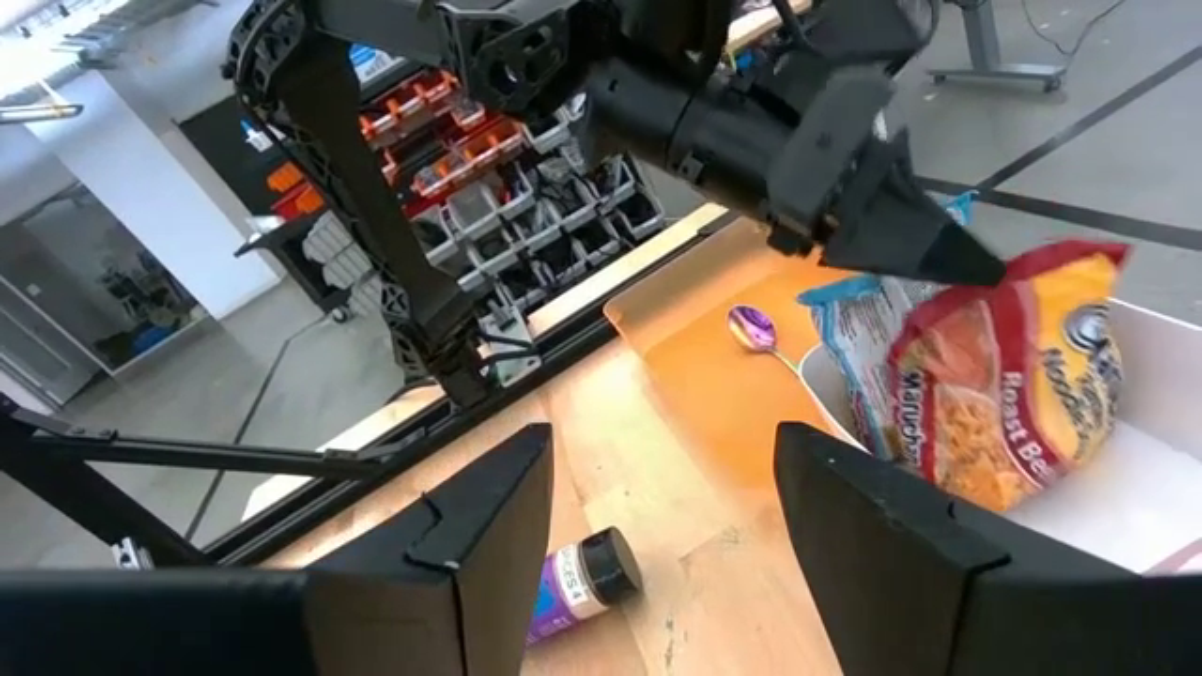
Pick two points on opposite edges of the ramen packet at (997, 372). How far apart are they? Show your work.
True size: about 10.8 cm
Edges: (886, 366), (1121, 380)
Size in the image = sqrt((1121 - 886)^2 + (380 - 366)^2) = 235 px
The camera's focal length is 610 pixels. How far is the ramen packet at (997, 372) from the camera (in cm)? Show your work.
Depth = focal length * true size / size in the image = 610 * 10.8 / 235 = 28.0 cm
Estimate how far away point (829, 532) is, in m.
0.085
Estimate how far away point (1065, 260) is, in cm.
27.0
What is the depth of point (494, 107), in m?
0.322
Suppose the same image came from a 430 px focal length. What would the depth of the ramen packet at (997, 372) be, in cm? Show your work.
Depth = focal length * true size / size in the image = 430 * 10.8 / 235 = 19.8 cm
